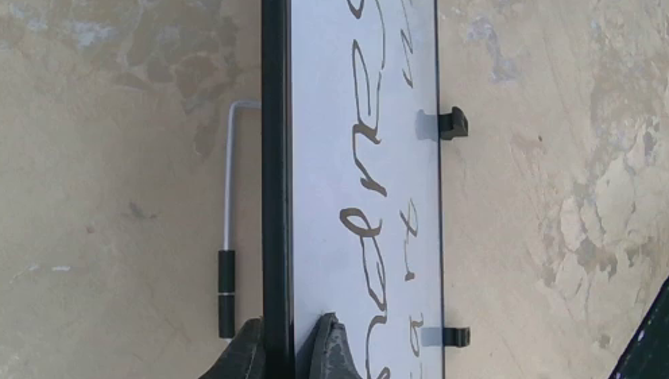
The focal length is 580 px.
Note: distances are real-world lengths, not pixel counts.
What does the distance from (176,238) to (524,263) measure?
0.271 meters

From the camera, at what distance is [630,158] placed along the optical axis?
51.9cm

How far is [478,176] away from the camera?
45.0 cm

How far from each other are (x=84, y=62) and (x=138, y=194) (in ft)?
0.272

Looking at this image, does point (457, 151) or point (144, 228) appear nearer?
point (144, 228)

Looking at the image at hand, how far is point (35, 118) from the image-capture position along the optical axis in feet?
1.079

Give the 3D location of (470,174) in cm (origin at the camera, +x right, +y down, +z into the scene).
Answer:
(10.3, -1.0, 44.7)

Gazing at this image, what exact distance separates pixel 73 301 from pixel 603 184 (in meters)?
0.426

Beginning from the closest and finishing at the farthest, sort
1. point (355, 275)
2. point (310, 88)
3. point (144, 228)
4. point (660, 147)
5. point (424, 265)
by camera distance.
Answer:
1. point (310, 88)
2. point (355, 275)
3. point (424, 265)
4. point (144, 228)
5. point (660, 147)

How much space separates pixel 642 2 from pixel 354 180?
1.616 feet

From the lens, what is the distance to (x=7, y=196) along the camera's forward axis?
0.317 m

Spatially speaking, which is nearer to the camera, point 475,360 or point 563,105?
point 475,360

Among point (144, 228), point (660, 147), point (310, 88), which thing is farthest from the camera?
point (660, 147)

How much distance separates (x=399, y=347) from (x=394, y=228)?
0.047 m

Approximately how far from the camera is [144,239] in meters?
0.344

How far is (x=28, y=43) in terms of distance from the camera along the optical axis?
1.092 ft

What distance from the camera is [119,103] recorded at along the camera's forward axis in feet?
1.143

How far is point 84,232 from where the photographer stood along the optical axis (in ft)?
1.085

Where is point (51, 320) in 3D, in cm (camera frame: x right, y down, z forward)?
(-16.0, 7.4, 31.8)

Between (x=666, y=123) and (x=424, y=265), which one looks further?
(x=666, y=123)

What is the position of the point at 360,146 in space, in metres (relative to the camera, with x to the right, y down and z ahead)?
(0.008, -0.013, 0.189)

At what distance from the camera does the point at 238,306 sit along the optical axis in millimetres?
361

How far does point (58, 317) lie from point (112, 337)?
3.2 cm
